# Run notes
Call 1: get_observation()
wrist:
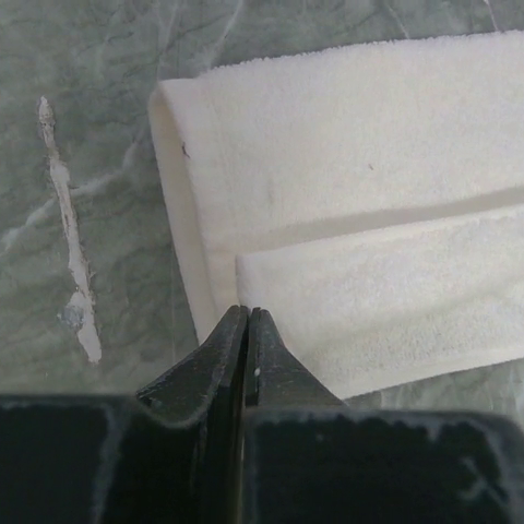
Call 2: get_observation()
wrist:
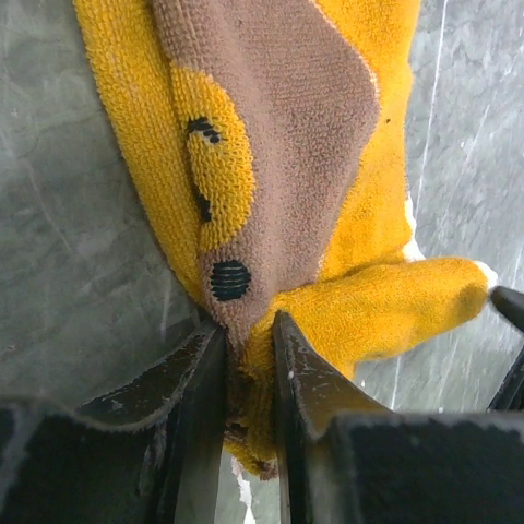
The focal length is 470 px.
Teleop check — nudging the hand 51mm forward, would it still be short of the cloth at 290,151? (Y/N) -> N
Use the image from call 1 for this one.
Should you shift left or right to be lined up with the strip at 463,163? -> Right
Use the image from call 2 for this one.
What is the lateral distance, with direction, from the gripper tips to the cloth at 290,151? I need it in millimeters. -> Right 12mm
